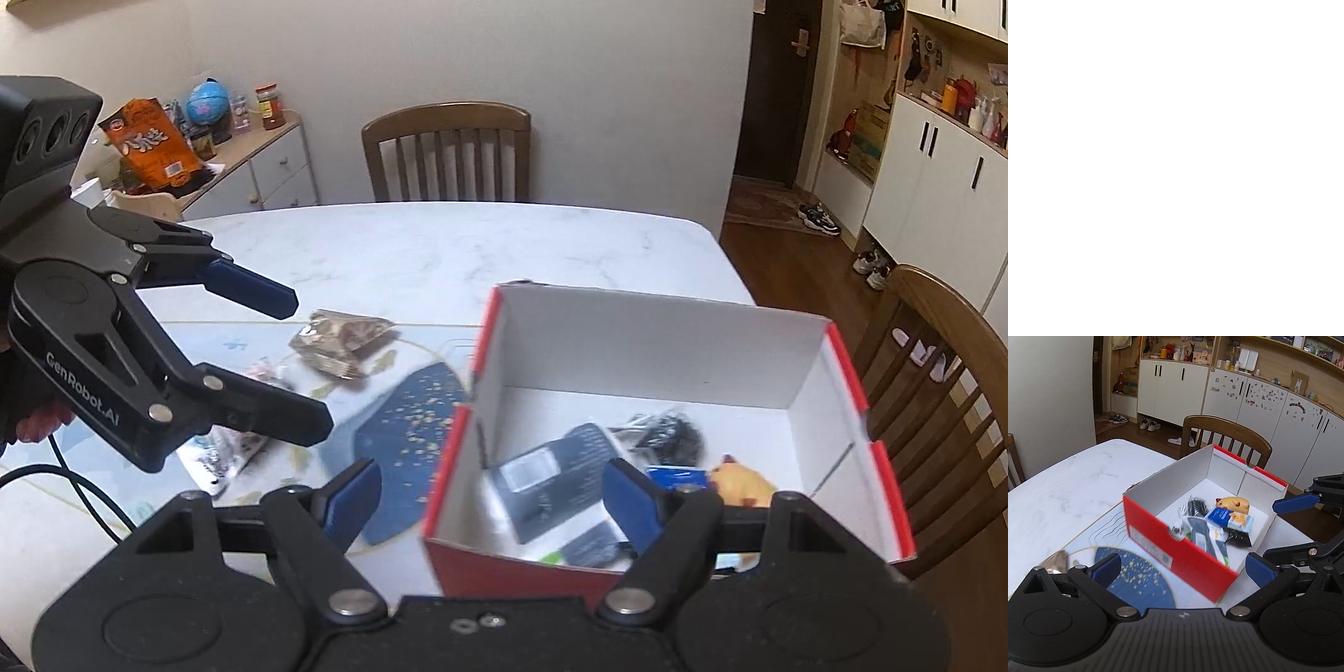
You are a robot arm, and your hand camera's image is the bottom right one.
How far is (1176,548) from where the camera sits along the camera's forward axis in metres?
0.271

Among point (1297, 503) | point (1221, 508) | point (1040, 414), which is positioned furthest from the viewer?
point (1040, 414)

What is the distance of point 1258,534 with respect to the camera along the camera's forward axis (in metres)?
0.405

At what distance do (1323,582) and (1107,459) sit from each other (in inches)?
23.39

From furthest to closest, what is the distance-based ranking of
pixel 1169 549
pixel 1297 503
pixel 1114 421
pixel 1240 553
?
pixel 1114 421
pixel 1240 553
pixel 1169 549
pixel 1297 503

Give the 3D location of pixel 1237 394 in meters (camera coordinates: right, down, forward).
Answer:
(0.600, -1.085, 1.622)

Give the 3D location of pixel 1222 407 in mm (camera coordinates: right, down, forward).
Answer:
(473, -1009, 1795)

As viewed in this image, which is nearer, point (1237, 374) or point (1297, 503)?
point (1297, 503)

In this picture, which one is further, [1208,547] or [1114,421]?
[1114,421]

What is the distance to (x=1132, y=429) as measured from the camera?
2527 mm

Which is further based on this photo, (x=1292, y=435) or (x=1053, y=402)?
(x=1292, y=435)

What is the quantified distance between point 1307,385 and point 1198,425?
153.3 cm

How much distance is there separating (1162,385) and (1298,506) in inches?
92.85

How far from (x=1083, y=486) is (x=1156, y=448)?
5.974 feet

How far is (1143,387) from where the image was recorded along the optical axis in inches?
86.37

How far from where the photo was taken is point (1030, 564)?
0.288m

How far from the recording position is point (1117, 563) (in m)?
0.130

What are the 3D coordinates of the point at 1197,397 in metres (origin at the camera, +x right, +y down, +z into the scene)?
(0.224, -1.173, 1.888)

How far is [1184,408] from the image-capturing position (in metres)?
2.056

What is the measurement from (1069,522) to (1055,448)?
0.967 meters

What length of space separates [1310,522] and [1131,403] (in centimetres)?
272.7

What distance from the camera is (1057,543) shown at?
0.334 meters

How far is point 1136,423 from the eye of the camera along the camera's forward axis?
265.4cm
